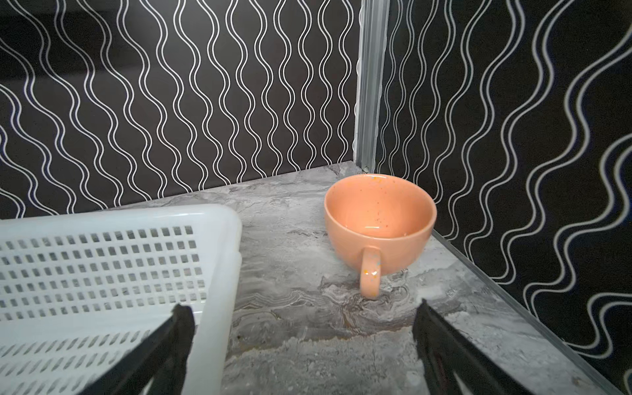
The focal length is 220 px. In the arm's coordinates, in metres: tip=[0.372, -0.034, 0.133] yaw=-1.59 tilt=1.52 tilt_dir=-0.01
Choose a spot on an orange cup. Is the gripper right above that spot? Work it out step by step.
Orange cup: at (380, 213)
Spot straight below the gripper: below the image
Gap right in the image ≈ 0.099 m
Gap up in the image ≈ 0.188 m
Image right, in the arm's axes = (cos(yaw), sin(yaw)) = (cos(-1.59), sin(-1.59)) = (-0.019, -1.000)
Image up, in the arm's axes = (-sin(yaw), cos(yaw)) = (1.000, -0.019)
Move = gap right * image right + gap up * image up = 0.099 * (-0.019, -1.000) + 0.188 * (1.000, -0.019) = (0.186, -0.103) m
Target = tip + move = (0.372, -0.034) + (0.186, -0.103) = (0.558, -0.137) m
Distance to move = sqrt(0.186^2 + (-0.103)^2) = 0.213 m
Lined up (within 0.02 m)? 0.213 >= 0.02, so no
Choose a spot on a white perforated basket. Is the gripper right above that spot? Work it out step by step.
White perforated basket: at (97, 273)
Spot straight below the gripper: below the image
Gap right in the image ≈ -0.200 m
Gap up in the image ≈ 0.089 m
Image right, in the arm's axes = (cos(yaw), sin(yaw)) = (cos(-1.59), sin(-1.59)) = (-0.019, -1.000)
Image up, in the arm's axes = (-sin(yaw), cos(yaw)) = (1.000, -0.019)
Move = gap right * image right + gap up * image up = -0.200 * (-0.019, -1.000) + 0.089 * (1.000, -0.019) = (0.093, 0.198) m
Target = tip + move = (0.372, -0.034) + (0.093, 0.198) = (0.465, 0.164) m
Distance to move = sqrt(0.093^2 + 0.198^2) = 0.219 m
Lined up (within 0.02 m)? 0.219 >= 0.02, so no
